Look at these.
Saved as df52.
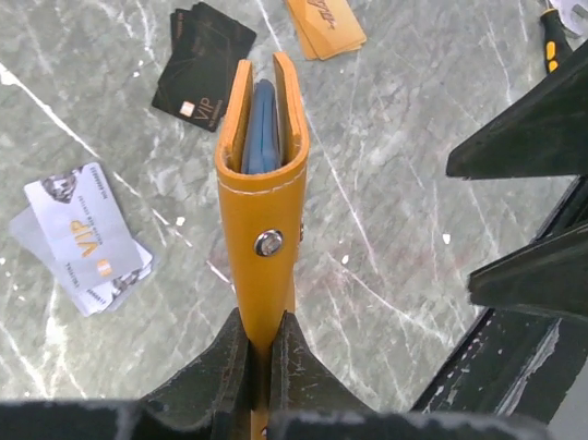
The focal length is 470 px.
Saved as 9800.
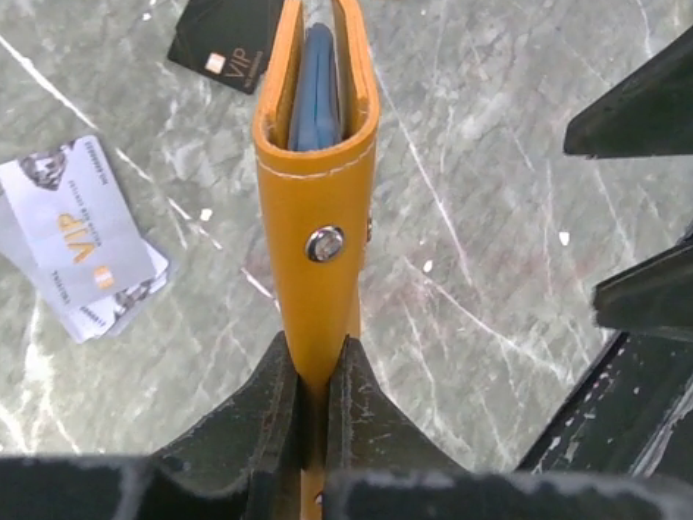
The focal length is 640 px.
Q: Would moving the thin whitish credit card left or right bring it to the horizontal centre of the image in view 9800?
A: right
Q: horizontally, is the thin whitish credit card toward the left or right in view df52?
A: left
